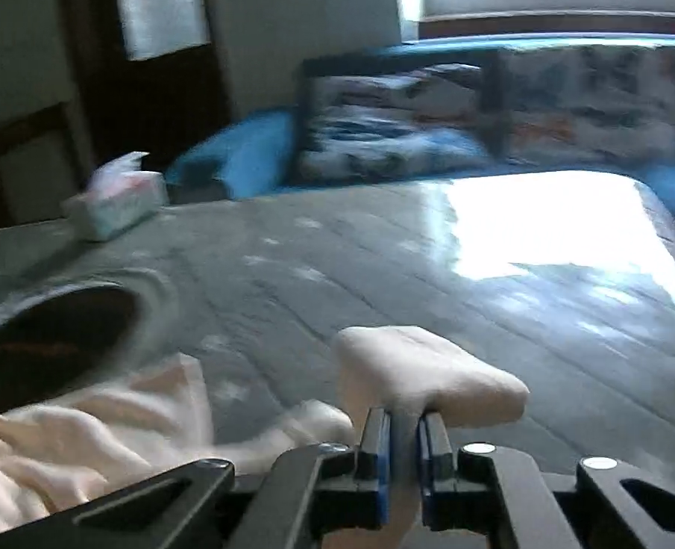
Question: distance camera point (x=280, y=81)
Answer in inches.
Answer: 84.3 inches

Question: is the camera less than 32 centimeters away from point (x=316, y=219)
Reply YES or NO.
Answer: NO

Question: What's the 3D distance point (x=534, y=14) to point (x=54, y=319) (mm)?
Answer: 2147 millimeters

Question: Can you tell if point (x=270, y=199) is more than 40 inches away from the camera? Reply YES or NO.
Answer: NO

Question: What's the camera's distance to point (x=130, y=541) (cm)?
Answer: 6.4 centimeters

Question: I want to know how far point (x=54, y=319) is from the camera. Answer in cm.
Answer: 53.2 centimeters

